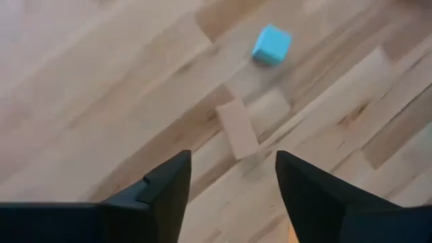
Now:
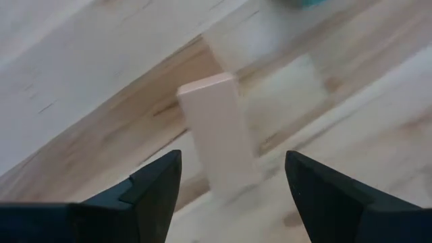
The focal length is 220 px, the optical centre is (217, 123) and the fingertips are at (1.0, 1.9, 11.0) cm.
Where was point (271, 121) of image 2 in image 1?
[262, 124]
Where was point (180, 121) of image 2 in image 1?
[216, 126]
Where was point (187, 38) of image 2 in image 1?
[216, 85]
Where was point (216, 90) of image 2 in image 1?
[234, 106]
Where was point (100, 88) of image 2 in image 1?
[174, 112]
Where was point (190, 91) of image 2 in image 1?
[223, 107]
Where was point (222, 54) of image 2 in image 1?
[234, 91]
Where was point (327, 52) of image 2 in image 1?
[287, 85]
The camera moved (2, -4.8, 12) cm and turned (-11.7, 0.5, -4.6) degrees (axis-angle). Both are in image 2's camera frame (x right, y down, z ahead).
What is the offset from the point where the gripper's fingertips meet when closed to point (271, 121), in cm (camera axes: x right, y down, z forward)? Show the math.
Match in image 1: (262, 124)
Lens distortion: small
With the camera's turn undone = (262, 124) rotated by (11.7, -0.5, 4.6) degrees = (262, 82)
Disparity in y = 82 - 121 = -39 px
Pixels from centre = 82 - 123 = -41 px
Depth = (focal length × move down - pixels from centre × move ahead) / disparity = (220 × (-4.8) - (-41) × 12) / (-39) = (-1056 - (-492)) / (-39) = -564 / (-39) = 14.5 cm
Right of the camera = (x - centre x) × depth / focal length = (271 - 217) × 14.5 / 220 = 3.6 cm
Down from the camera = (y - centre y) × depth / focal length = (121 - 123) × 14.5 / 220 = -0.1 cm
Offset = (right, down, depth) - fingertips = (3.6, -0.1, 14.5) - (1.0, 1.9, 11.0) = (2.6, -2.0, 3.5) cm
Between the fingers? no
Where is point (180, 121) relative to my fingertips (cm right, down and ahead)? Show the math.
Match in image 1: (216, 126)
Lens distortion: small
With the camera's turn undone = (216, 126) rotated by (11.7, -0.5, 4.6) degrees = (216, 80)
Disparity in y = 80 - 121 = -41 px
Pixels from centre = 80 - 123 = -43 px
Depth = (focal length × move down - pixels from centre × move ahead) / disparity = (220 × (-4.8) - (-43) × 12) / (-41) = (-1056 - (-516)) / (-41) = -540 / (-41) = 13.2 cm
Right of the camera = (x - centre x) × depth / focal length = (180 - 217) × 13.2 / 220 = -2.2 cm
Down from the camera = (y - centre y) × depth / focal length = (121 - 123) × 13.2 / 220 = -0.1 cm
Offset = (right, down, depth) - fingertips = (-2.2, -0.1, 13.2) - (1.0, 1.9, 11.0) = (-3.2, -2.0, 2.2) cm
Between the fingers? no
